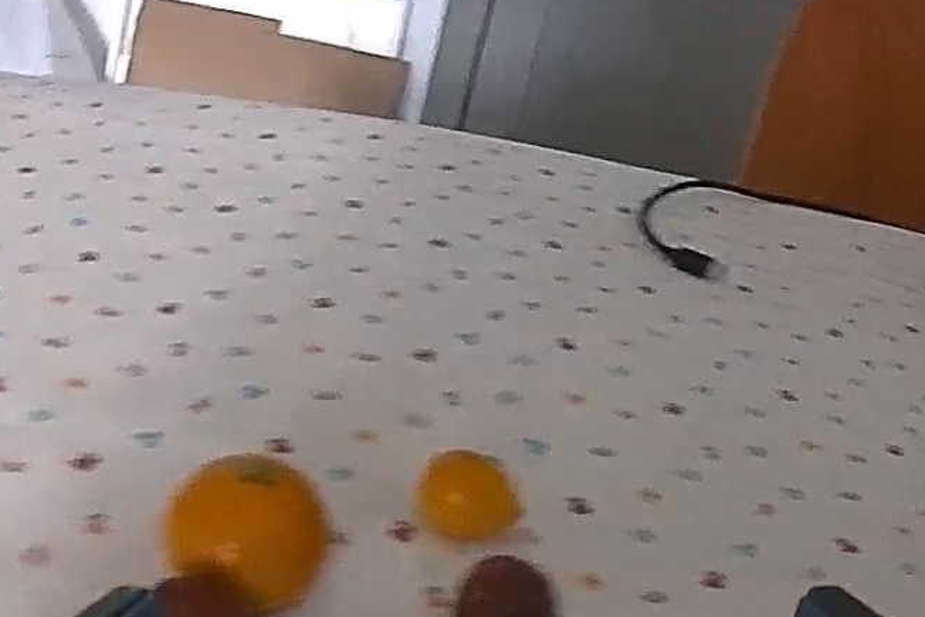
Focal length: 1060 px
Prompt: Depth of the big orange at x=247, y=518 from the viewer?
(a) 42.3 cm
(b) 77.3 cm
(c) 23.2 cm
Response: (c)

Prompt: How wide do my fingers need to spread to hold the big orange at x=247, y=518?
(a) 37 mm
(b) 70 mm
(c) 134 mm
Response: (a)

